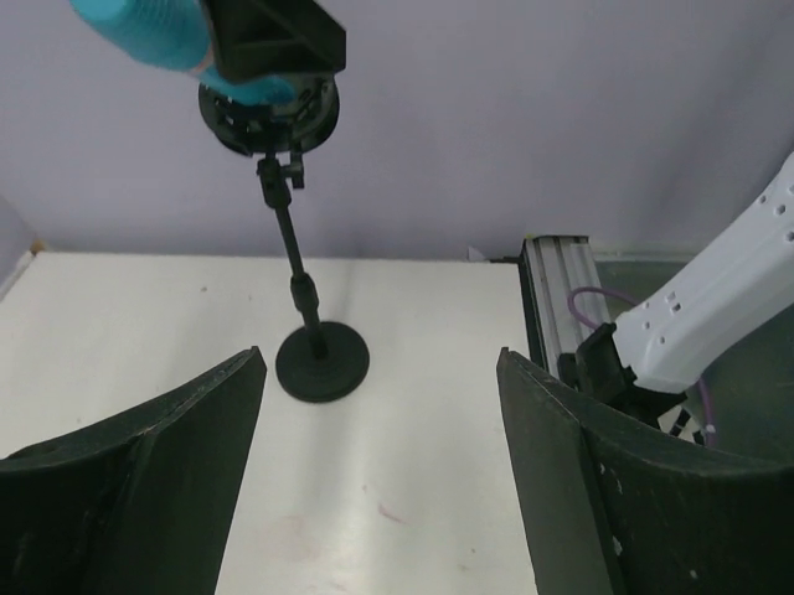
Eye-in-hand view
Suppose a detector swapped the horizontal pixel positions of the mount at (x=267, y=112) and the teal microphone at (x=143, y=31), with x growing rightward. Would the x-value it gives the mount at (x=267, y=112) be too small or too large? too small
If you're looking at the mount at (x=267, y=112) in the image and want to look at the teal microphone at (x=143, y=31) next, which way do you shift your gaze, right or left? left
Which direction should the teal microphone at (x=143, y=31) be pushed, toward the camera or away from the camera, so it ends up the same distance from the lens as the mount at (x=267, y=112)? away from the camera
